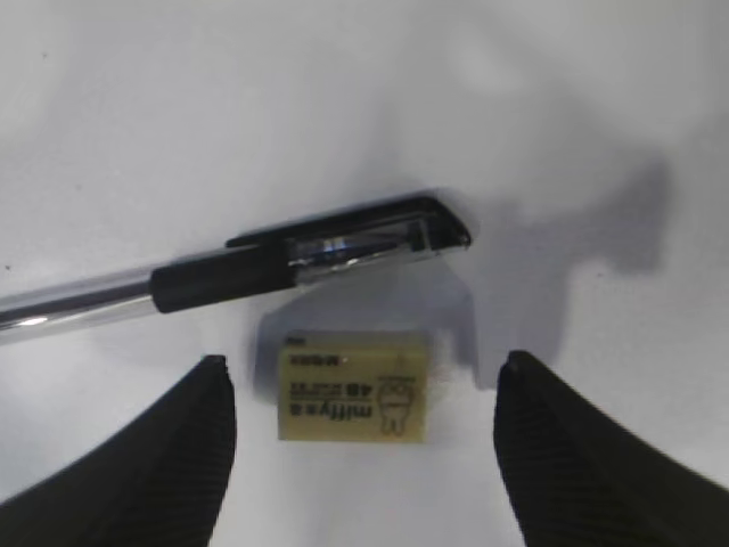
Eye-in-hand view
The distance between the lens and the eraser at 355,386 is 11.9 centimeters.
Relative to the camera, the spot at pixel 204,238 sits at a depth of 12.5 centimeters.
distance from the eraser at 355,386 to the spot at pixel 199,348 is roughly 3.9 centimeters
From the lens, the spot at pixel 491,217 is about 12.2 centimeters away.
